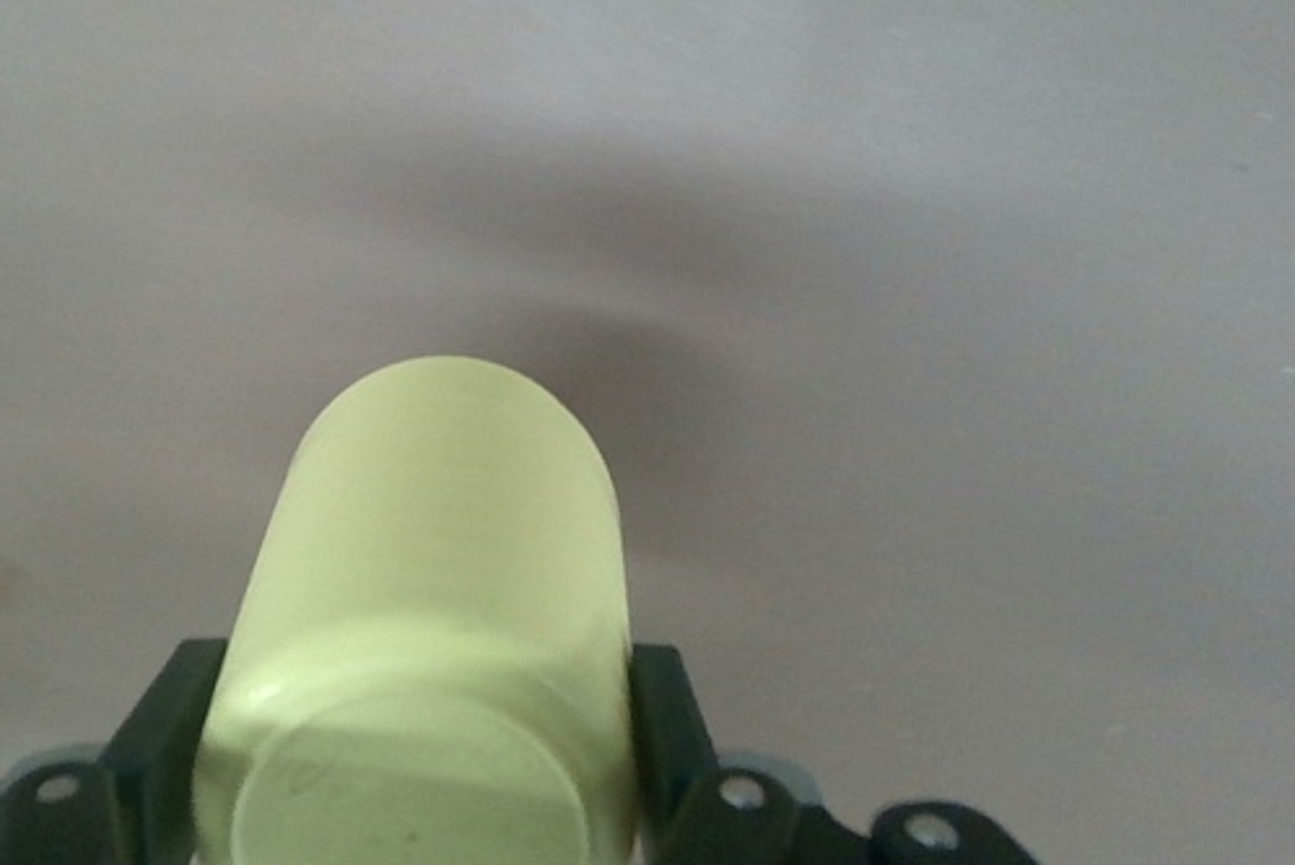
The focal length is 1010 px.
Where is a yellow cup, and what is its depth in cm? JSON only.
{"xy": [419, 757], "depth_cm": 12.0}
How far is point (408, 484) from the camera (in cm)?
15.7
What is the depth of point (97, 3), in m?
0.36
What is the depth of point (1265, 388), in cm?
32.7
